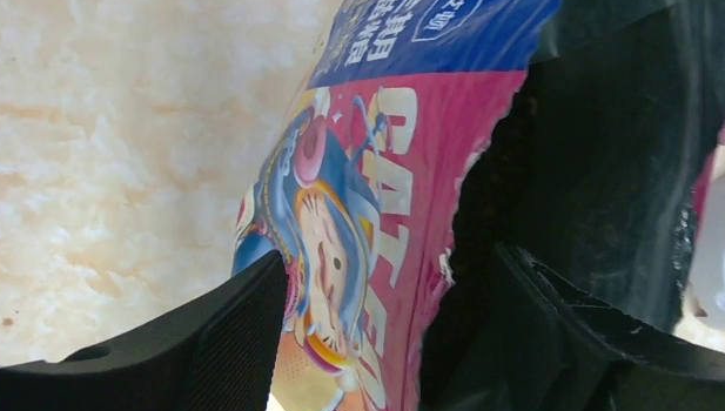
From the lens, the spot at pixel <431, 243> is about 11 centimetres away.
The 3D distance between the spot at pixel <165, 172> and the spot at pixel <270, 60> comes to 12 centimetres.
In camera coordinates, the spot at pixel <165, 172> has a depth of 41 centimetres.
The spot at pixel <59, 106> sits 39 centimetres from the camera.
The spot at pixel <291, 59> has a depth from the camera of 42 centimetres.
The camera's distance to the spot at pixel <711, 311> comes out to 48 centimetres.
